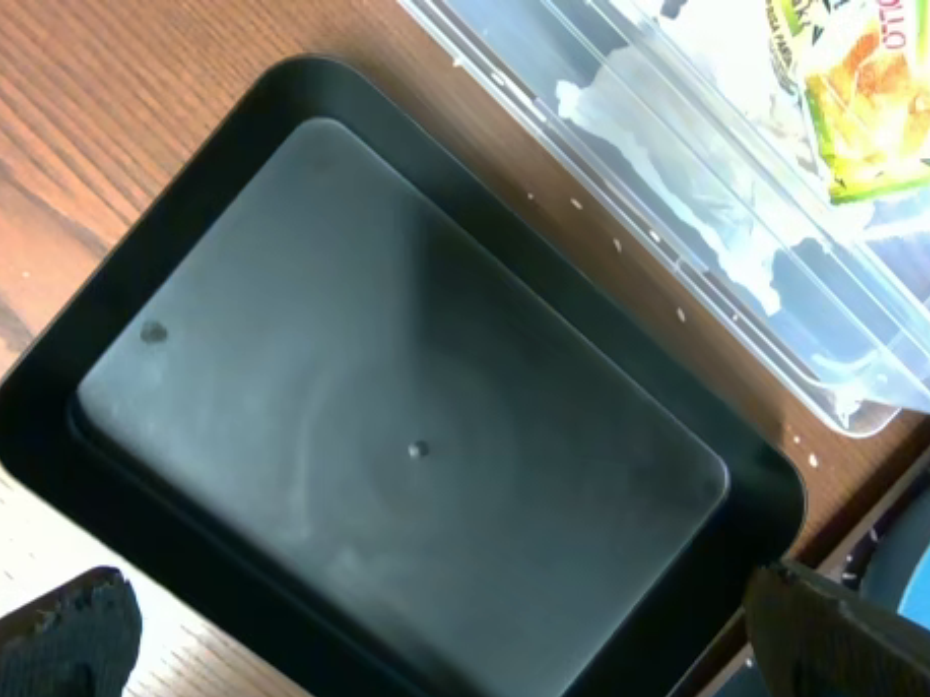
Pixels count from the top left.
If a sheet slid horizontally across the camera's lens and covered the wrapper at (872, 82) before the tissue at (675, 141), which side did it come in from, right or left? Right
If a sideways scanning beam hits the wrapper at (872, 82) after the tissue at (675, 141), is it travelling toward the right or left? Right
